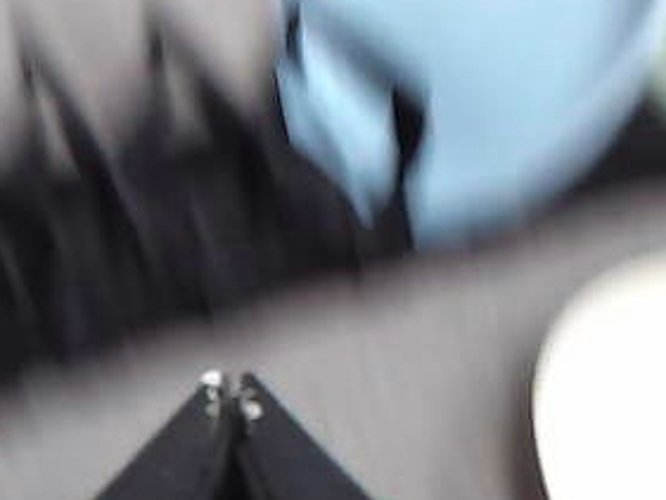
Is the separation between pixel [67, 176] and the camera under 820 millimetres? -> yes
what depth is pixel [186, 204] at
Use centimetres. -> 39.9 centimetres
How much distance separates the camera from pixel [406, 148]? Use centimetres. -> 40.1 centimetres
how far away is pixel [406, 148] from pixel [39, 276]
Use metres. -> 0.142 metres
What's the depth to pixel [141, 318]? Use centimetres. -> 37.2 centimetres
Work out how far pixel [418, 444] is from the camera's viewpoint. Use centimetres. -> 36.1 centimetres
